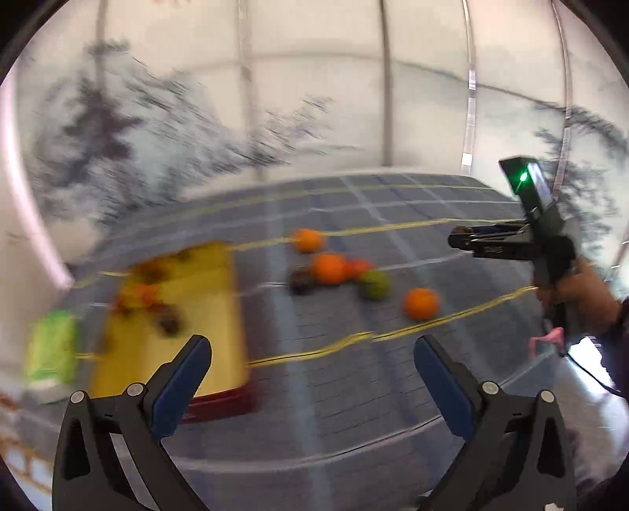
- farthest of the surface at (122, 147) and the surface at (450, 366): The surface at (122, 147)
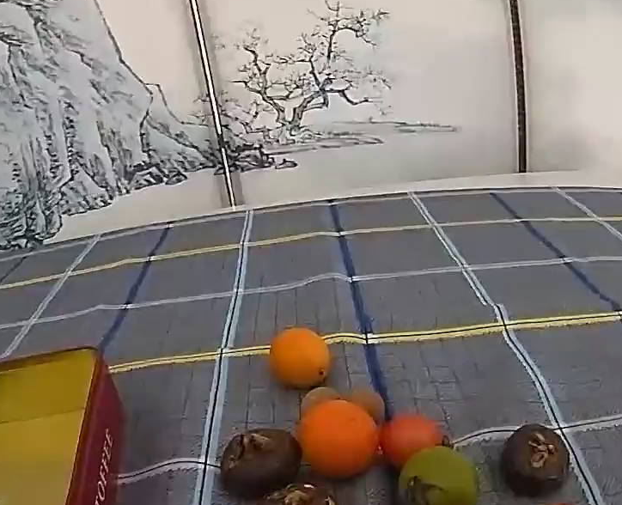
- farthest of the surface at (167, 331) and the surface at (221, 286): The surface at (221, 286)
